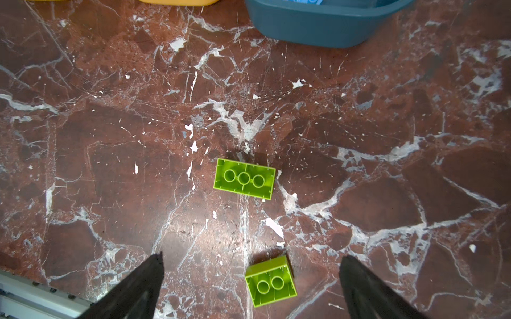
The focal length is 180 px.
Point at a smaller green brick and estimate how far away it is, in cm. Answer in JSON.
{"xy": [240, 177], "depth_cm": 19.6}
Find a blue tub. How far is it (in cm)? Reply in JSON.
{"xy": [338, 23], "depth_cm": 15.3}
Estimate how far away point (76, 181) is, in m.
0.246
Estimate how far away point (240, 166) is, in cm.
19.8
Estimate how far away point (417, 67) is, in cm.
19.1
